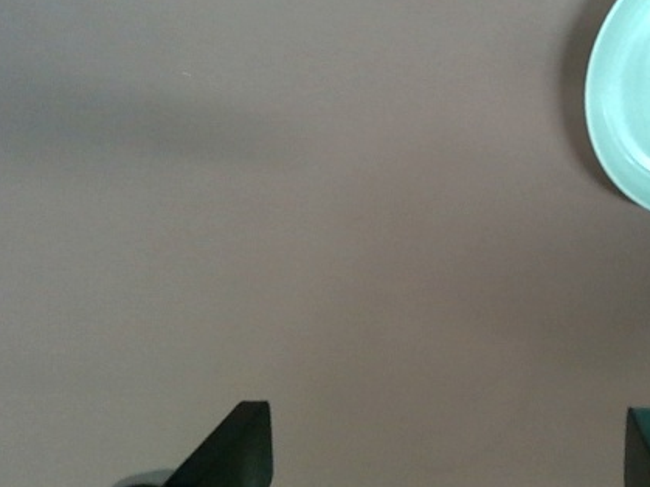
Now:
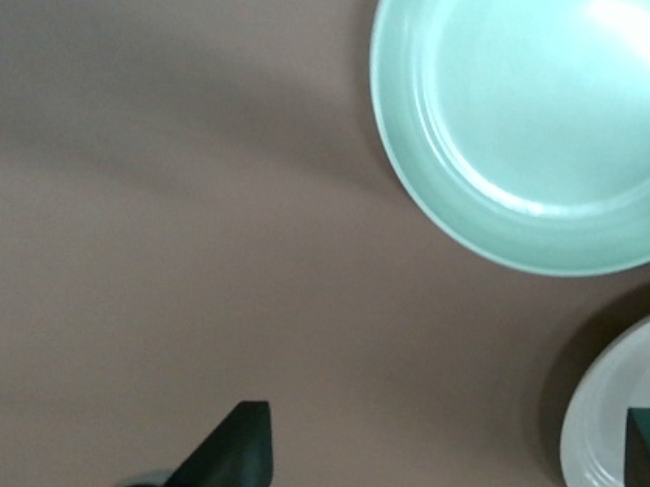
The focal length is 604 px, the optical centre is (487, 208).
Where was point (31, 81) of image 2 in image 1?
[362, 180]
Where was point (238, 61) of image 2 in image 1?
[487, 132]
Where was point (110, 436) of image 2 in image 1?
[434, 404]
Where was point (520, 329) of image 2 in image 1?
out of view
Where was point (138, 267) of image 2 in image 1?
[440, 284]
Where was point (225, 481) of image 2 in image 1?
on the gripper
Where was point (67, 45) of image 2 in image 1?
[381, 152]
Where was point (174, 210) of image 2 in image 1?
[458, 240]
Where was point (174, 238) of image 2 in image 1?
[460, 258]
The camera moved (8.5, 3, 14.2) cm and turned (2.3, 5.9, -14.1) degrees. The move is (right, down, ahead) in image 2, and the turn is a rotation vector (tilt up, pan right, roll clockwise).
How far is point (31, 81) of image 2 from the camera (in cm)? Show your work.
In image 1: (362, 180)
Lens distortion: small
Without the rotation = (362, 180) rotated by (-2.3, -5.9, 14.1) degrees = (304, 166)
Disparity in x = 304 - 31 = 273 px
Pixels from centre = 304 - 487 = -183 px
Depth = (focal length * move right - pixels from centre * move ahead) / disparity = (604 * 8.5 - (-183) * 14.2) / 273 = (5134 - (-2598.6)) / 273 = 7732.6 / 273 = 28.3 cm
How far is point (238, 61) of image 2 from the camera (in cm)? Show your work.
In image 1: (487, 132)
Lens distortion: small
Without the rotation = (487, 132) rotated by (-2.3, -5.9, 14.1) degrees = (441, 151)
Disparity in x = 441 - 238 = 203 px
Pixels from centre = 441 - 487 = -46 px
Depth = (focal length * move right - pixels from centre * move ahead) / disparity = (604 * 8.5 - (-46) * 14.2) / 203 = (5134 - (-653.2)) / 203 = 5787.2 / 203 = 28.5 cm
